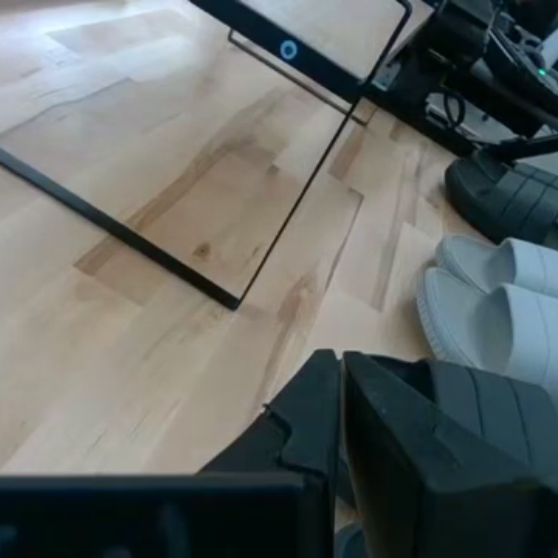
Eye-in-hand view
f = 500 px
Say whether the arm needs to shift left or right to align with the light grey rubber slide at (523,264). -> right
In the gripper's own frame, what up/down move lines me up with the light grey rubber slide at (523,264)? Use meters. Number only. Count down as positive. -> 0.07
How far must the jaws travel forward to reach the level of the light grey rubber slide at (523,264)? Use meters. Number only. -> 0.30
